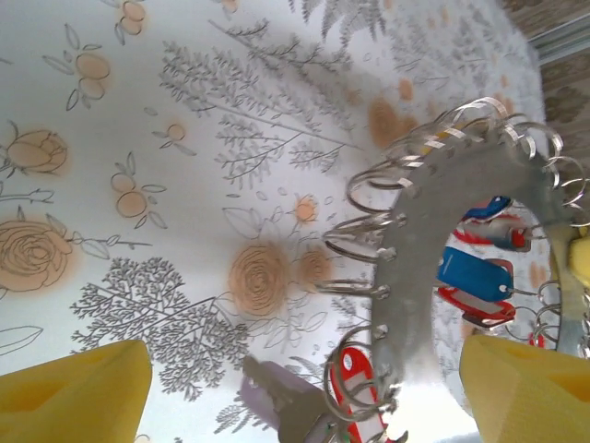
If this image were projected onto a thin translucent screen, which side of the blue-tagged key at (482,279) would the silver key blade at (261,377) seem to be on, left or right, to someone standing beside the projector?
left

If the image is revealed gradually from the bottom up, which of the silver key blade or the blue-tagged key at (482,279) appears last?
the blue-tagged key

A scan reads the image's pixels row by row starting from the bottom. Which does it reach first, the silver key blade or the blue-tagged key at (482,279)?
the silver key blade

If the silver key blade drifted to the left in the image and the blue-tagged key at (482,279) didn't move, would the two get closer horizontally?
no

